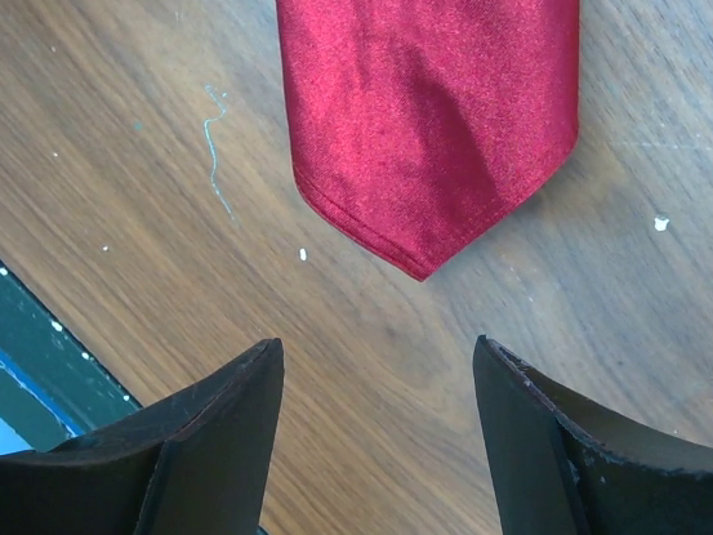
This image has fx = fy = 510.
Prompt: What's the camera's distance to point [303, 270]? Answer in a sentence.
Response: Relative to the camera, point [303, 270] sits at a depth of 23.0 cm.

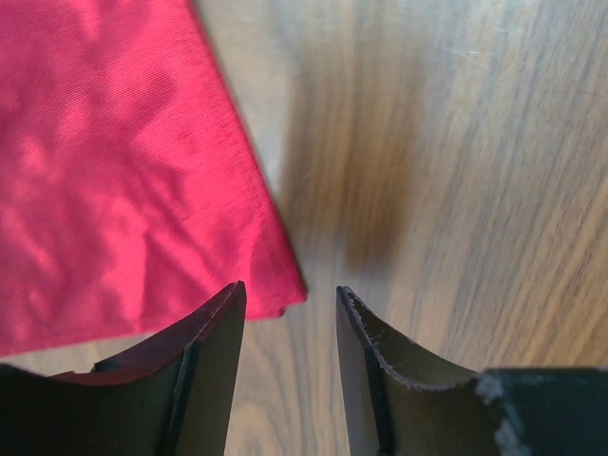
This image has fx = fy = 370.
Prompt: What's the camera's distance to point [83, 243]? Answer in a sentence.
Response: Relative to the camera, point [83, 243] sits at a depth of 18.4 cm.

